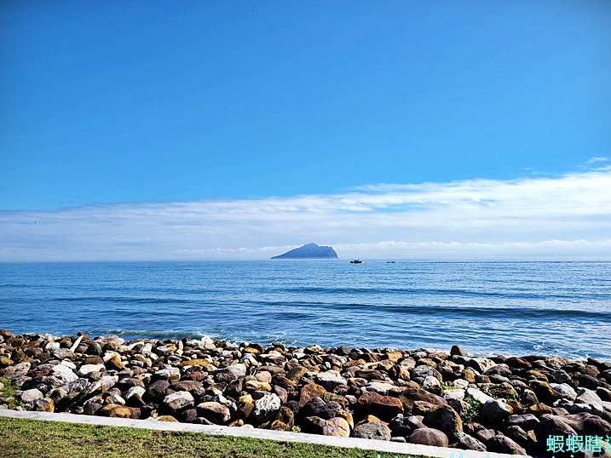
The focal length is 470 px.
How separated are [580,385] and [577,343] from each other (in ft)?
19.4

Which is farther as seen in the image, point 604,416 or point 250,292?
point 250,292

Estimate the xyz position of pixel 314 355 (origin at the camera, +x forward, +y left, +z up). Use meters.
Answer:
(9.85, -0.20, -2.68)

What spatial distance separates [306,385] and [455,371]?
11.2 feet

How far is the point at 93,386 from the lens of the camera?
253 inches

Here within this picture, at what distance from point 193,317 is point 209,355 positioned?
771cm

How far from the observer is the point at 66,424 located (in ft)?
14.7

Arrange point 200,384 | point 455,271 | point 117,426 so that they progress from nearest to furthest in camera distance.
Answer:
point 117,426
point 200,384
point 455,271

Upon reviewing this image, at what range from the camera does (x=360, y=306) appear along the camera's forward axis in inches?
747

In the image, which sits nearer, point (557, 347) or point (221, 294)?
point (557, 347)

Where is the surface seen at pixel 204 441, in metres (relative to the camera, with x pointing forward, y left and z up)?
(4.08, 0.88, -1.86)

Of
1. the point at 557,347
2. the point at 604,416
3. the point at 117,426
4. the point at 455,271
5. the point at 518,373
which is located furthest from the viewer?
the point at 455,271

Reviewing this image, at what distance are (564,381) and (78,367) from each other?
27.5ft

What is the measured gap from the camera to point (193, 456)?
382cm

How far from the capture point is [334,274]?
30.5m

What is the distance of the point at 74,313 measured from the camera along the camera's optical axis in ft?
64.0

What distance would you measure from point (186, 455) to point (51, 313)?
60.0 feet

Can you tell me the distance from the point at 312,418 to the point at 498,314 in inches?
564

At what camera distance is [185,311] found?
18.9m

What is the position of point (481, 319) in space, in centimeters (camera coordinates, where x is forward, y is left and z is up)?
(1640, -622, -322)

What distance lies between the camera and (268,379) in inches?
280

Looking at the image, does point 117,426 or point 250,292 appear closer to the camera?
point 117,426

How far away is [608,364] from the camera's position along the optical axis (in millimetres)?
9668
